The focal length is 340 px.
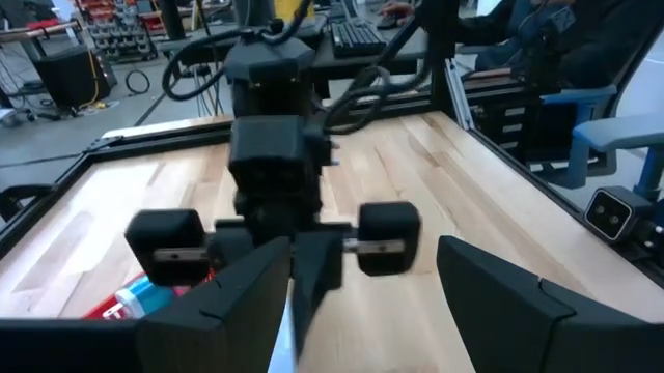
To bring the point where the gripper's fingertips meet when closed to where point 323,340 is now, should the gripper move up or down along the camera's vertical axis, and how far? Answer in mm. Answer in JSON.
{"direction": "down", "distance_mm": 115}

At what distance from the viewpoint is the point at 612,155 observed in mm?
1150

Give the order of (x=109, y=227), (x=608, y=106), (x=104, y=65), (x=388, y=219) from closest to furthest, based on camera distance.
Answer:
(x=388, y=219) → (x=109, y=227) → (x=608, y=106) → (x=104, y=65)

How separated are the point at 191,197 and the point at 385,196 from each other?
299mm

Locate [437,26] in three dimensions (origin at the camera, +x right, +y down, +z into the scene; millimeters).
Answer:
(191, -307, 626)

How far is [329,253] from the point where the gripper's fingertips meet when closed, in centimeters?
9.3

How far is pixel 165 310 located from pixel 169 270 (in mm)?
185

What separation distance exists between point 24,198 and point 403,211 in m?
0.624

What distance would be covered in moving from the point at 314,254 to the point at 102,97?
482.6 cm

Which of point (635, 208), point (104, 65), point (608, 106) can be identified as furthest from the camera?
point (104, 65)

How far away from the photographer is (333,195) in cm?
49.1

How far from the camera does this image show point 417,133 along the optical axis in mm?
639

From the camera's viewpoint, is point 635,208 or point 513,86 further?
point 513,86

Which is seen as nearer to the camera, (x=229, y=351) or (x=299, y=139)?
(x=229, y=351)

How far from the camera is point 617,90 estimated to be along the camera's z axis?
975mm

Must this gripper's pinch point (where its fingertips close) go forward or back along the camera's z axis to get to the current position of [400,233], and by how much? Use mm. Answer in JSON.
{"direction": "forward", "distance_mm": 107}

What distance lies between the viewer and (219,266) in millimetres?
201

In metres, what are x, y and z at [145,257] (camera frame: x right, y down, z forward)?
(-0.121, 0.043, 0.213)

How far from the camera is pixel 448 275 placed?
0.097 metres

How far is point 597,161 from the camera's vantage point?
1.170m

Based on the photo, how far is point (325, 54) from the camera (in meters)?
0.977

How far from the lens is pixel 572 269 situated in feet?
1.108

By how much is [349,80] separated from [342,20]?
44.1cm

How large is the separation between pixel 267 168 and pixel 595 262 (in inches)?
13.88

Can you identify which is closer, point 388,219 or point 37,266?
point 388,219

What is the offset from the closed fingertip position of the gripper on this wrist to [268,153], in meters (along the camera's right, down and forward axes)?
(-0.047, -0.039, 0.077)

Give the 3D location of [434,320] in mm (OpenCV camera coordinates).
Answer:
(90, 119, 305)
